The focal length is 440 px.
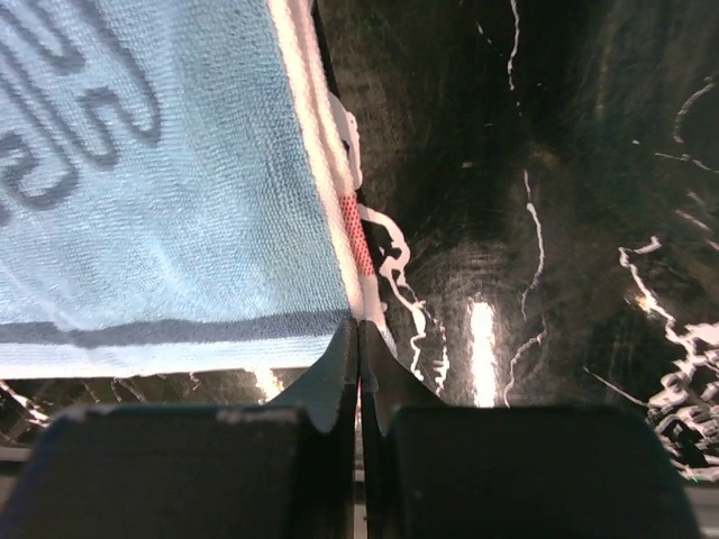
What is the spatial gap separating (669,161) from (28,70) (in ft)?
0.566

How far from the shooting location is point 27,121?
0.127 m

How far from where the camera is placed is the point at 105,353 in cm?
18.4

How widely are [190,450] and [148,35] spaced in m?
0.114

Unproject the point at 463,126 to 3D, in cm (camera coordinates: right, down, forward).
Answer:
(2.6, -3.9, 11.6)

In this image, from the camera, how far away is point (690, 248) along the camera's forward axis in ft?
0.414

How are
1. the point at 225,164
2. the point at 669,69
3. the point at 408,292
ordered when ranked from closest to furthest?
1. the point at 669,69
2. the point at 225,164
3. the point at 408,292

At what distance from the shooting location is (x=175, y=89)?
116 mm

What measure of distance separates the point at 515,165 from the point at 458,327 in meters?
0.062

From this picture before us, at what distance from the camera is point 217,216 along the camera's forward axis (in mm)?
137

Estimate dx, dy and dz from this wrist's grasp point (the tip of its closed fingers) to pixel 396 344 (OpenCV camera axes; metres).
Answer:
(0.014, 0.007, 0.019)

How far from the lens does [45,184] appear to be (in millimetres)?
139

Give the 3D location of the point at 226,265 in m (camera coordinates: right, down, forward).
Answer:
(-0.046, -0.003, 0.148)

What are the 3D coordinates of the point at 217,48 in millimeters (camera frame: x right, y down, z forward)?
(-37, -56, 109)

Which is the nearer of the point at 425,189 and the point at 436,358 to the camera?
the point at 425,189

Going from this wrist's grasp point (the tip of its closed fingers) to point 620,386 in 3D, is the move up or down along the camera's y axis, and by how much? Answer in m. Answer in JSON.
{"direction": "down", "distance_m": 0.023}

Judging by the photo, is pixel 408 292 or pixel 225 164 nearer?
pixel 225 164

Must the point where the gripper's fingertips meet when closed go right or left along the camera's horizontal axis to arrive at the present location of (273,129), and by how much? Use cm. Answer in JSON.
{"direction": "left", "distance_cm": 2.3}

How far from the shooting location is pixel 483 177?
12.4 centimetres

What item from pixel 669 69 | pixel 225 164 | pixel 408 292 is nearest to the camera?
pixel 669 69

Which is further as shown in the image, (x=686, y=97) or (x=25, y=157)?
(x=25, y=157)

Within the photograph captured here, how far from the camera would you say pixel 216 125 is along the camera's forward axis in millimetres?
121

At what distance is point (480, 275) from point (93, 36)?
12.8 centimetres

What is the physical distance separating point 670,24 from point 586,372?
113 millimetres

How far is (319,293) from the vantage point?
15.0 cm

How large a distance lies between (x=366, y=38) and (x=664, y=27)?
0.067m

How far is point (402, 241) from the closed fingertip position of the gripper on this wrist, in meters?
0.034
